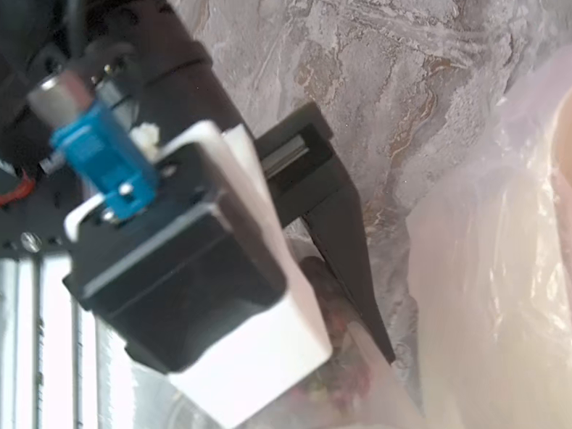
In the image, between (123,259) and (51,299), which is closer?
(123,259)

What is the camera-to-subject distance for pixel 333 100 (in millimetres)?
496

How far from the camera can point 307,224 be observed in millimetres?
172

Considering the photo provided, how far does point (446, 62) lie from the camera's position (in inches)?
20.14

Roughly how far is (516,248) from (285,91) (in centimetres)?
36.0

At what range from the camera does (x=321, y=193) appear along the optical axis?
0.556 feet

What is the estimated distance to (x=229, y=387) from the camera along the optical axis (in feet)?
0.331

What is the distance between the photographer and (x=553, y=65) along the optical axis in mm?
200

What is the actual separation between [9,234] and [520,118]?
0.411 m

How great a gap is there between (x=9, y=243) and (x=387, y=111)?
354 mm

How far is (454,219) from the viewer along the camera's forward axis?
0.717ft

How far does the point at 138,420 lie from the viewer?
39.3cm

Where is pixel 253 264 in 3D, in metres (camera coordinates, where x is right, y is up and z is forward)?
(-0.005, -0.009, 0.091)

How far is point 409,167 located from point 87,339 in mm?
319

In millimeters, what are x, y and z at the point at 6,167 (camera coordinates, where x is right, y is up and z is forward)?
(-229, 32, 453)

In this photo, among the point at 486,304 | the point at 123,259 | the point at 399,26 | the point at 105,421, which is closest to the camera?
the point at 123,259

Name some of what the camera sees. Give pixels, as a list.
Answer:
- clear jar (378, 409)

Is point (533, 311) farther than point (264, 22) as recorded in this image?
No
